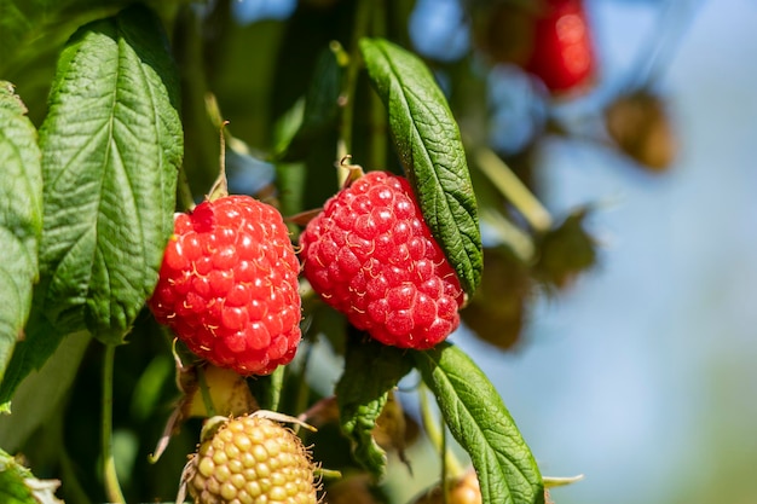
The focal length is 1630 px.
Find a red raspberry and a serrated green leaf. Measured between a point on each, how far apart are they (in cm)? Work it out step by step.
Red raspberry: at (231, 285), depth ≈ 21.3 cm
Serrated green leaf: at (108, 174), depth ≈ 20.5 cm
Offset in the image plane ≈ 2.0 cm
Depth offset = 21.3 - 20.5 = 0.8 cm
Straight-line distance = √(offset in the image plane² + depth offset²) = √(2.0² + 0.8²) = 2.2 cm
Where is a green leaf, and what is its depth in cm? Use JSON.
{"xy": [428, 152], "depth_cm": 21.6}
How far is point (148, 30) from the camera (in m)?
0.227
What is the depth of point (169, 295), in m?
0.212
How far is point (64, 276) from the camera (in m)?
0.201
